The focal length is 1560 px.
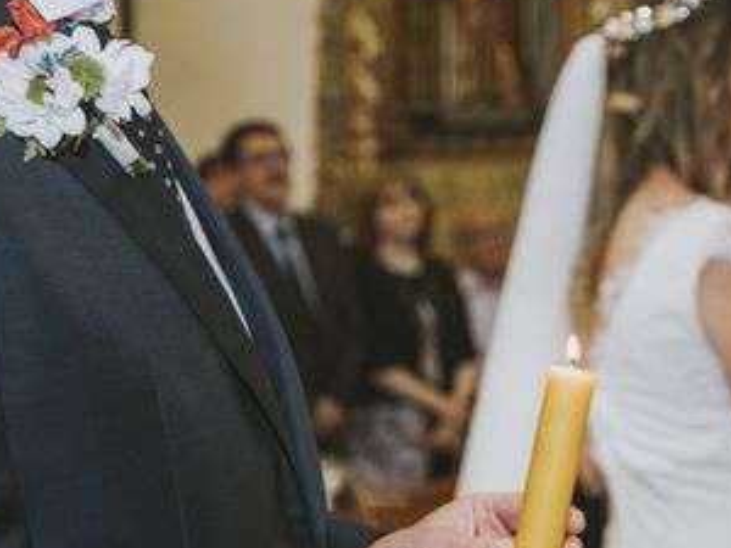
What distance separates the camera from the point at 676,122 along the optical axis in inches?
104

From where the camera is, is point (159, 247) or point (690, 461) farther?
point (690, 461)

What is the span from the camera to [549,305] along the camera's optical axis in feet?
9.29

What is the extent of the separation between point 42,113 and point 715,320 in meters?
1.60

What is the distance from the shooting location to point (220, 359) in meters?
1.19

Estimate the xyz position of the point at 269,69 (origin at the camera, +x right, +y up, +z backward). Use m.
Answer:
(-0.46, 1.00, -7.75)

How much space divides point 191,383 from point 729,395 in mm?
1637

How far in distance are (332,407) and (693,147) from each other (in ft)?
10.4

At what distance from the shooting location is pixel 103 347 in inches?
43.5

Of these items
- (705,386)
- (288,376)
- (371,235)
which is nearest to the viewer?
(288,376)

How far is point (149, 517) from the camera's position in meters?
1.13

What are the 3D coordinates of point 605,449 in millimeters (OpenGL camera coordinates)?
(439, -321, -2820)

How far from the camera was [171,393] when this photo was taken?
1.14 meters

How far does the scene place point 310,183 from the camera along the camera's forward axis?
761 centimetres

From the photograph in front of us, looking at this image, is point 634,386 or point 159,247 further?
point 634,386

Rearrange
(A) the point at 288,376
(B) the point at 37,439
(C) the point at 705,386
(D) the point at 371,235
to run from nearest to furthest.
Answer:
1. (B) the point at 37,439
2. (A) the point at 288,376
3. (C) the point at 705,386
4. (D) the point at 371,235

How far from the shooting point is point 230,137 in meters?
6.01

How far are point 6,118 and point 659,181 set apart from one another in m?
1.73

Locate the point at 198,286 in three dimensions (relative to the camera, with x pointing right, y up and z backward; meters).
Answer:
(-0.13, -0.01, -1.20)

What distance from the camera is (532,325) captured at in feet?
9.25

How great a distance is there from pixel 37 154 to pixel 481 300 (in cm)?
554

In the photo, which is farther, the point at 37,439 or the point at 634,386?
the point at 634,386

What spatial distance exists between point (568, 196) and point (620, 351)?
33 cm
